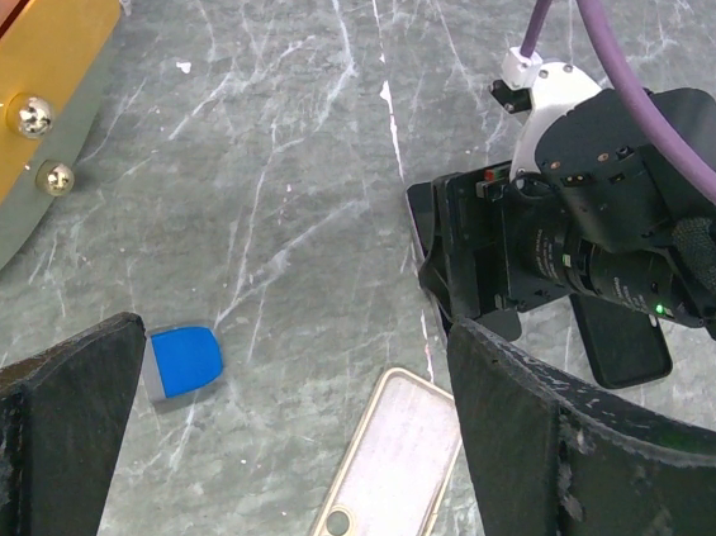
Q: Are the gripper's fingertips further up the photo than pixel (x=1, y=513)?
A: Yes.
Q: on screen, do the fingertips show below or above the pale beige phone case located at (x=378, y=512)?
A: In the photo, the fingertips are above the pale beige phone case located at (x=378, y=512).
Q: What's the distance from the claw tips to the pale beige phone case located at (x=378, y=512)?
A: Something like 11.5 inches.
